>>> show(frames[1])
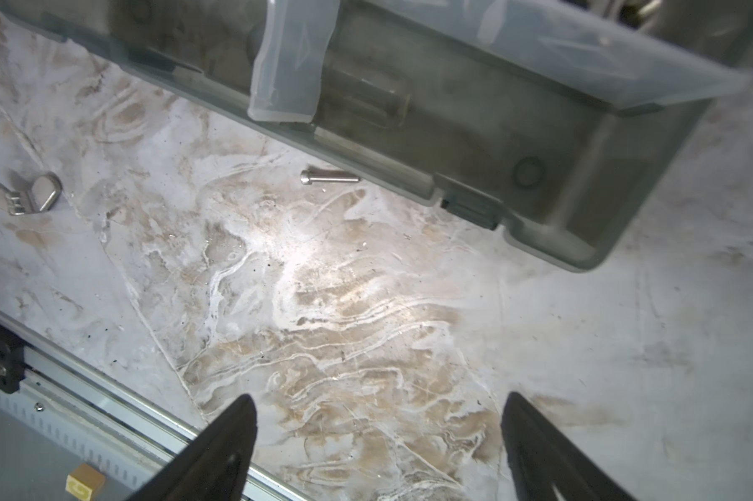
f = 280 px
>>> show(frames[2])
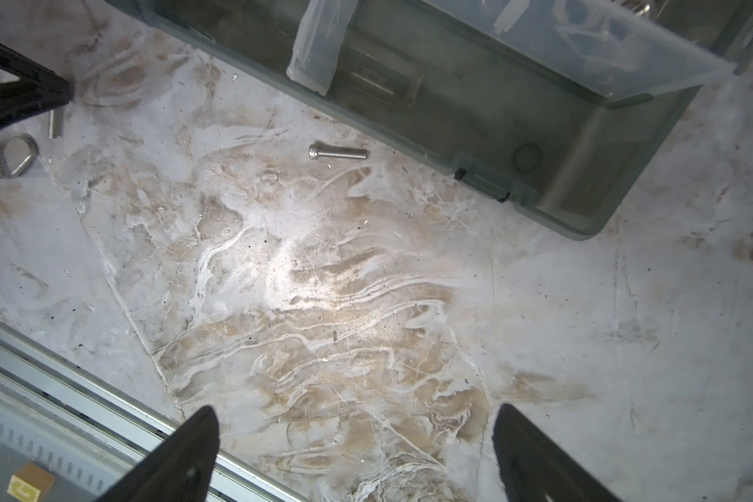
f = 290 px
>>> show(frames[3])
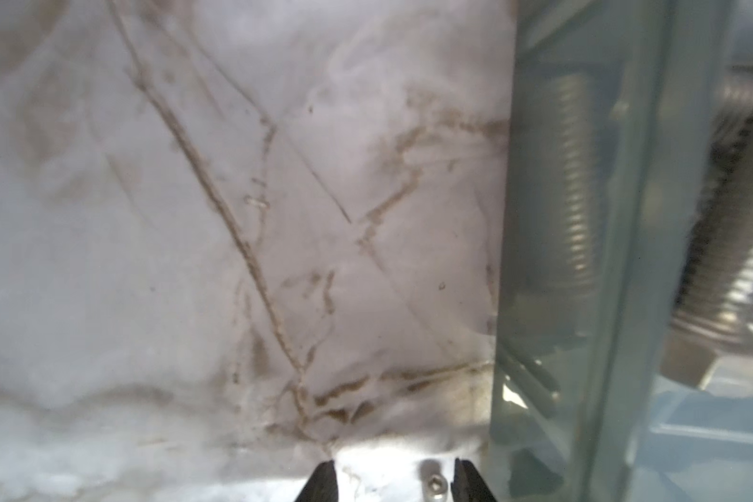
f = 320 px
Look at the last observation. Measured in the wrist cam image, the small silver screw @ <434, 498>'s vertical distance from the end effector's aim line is 0.8 in down.
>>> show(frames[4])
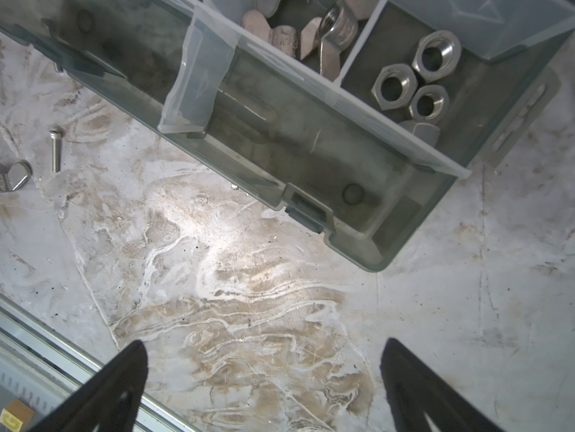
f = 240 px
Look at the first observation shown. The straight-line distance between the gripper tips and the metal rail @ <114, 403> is 13.1 in.
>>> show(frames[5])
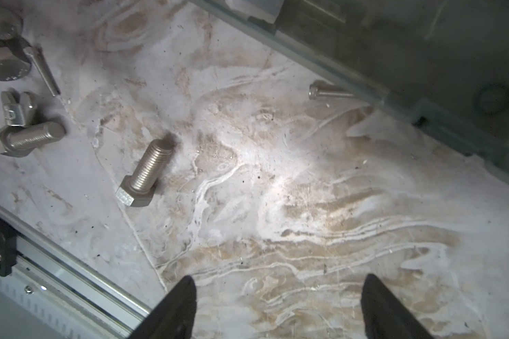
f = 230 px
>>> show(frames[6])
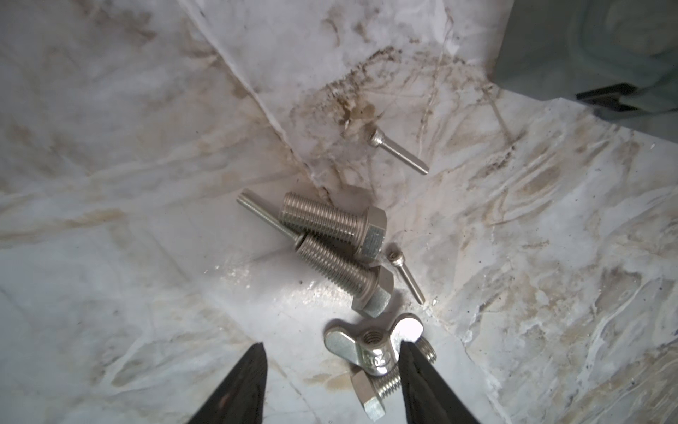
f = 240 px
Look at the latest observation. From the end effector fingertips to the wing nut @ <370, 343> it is 1.8 in.
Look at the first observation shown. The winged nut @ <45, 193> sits 11.8 in from the gripper's fingertips.
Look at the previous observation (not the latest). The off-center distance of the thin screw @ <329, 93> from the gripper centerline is 1.2 in to the right.
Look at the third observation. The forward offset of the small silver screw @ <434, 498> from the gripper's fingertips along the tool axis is 0.3 in.
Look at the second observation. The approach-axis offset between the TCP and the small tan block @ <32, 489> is 3.8 in.
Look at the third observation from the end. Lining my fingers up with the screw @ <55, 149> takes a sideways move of 7.3 in to the left.
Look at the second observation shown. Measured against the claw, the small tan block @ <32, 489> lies left.
